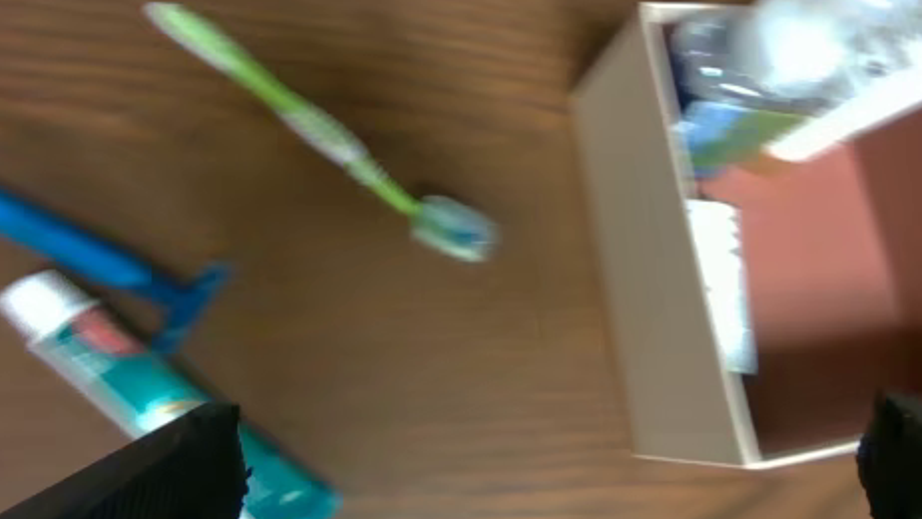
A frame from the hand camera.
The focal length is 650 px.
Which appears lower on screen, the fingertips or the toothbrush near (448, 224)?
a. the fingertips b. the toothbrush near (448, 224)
a.

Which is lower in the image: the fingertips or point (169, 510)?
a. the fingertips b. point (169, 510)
b.

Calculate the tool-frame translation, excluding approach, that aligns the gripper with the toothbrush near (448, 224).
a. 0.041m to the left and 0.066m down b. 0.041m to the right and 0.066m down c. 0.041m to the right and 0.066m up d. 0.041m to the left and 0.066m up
a.

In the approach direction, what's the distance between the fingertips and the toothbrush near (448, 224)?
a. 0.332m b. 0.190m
b.

